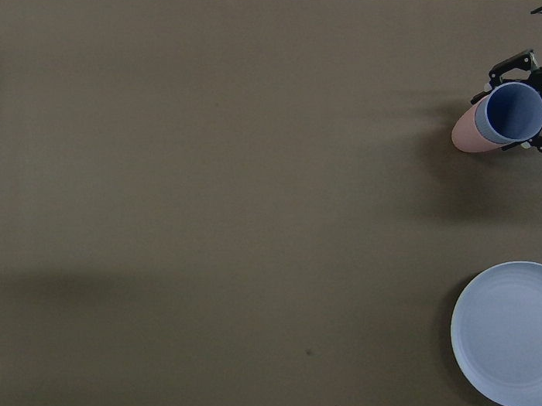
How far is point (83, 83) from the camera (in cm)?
88.7
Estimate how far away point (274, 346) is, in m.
0.840
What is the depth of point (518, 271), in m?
0.839
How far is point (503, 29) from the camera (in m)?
0.889
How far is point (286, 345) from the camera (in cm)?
84.0
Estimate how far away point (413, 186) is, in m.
0.866
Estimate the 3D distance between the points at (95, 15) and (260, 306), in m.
0.556
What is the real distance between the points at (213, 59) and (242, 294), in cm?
39.3
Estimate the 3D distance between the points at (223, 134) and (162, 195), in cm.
14.3
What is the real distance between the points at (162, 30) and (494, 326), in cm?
72.1
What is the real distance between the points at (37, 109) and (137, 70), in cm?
17.8
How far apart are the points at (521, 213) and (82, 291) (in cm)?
71.4
